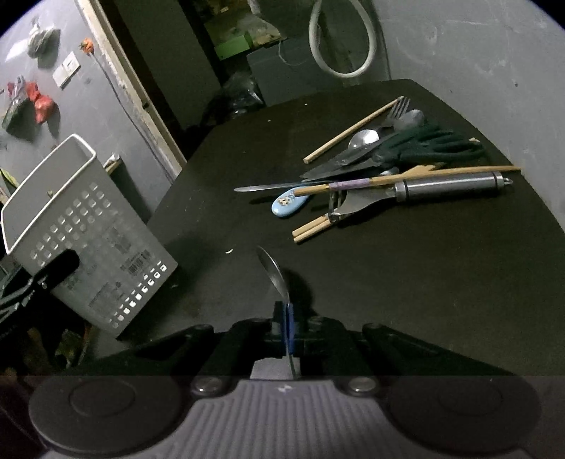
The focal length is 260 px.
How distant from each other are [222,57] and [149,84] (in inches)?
41.08

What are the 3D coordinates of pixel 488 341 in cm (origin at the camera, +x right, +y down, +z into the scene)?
(11.6, 5.6, 10.9)

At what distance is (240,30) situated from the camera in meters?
1.431

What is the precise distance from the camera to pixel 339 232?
0.676 feet

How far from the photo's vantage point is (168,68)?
140.6 cm

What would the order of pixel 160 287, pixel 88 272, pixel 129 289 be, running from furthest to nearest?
pixel 160 287 → pixel 129 289 → pixel 88 272

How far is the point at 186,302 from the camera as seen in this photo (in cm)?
21.1

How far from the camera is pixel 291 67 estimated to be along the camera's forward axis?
92.0 cm

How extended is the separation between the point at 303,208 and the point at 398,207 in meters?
0.086

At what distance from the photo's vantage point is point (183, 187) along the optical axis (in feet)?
1.261

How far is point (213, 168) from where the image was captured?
15.27 inches

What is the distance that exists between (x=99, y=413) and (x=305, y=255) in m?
0.177

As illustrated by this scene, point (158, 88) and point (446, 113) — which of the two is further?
point (158, 88)

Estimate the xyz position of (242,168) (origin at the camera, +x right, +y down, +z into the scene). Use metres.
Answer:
(-0.061, -0.104, 0.348)

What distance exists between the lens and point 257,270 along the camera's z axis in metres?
0.208

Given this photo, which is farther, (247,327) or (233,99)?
(233,99)

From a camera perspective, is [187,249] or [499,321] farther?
[187,249]

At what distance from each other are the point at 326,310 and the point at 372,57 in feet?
2.210

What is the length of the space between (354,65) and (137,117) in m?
0.777

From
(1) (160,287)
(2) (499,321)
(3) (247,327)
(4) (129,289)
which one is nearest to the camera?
(3) (247,327)

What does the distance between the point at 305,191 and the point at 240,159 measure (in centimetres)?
18.8

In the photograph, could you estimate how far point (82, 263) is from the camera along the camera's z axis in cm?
16.6

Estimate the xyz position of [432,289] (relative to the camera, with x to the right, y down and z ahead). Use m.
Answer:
(0.093, 0.029, 0.146)
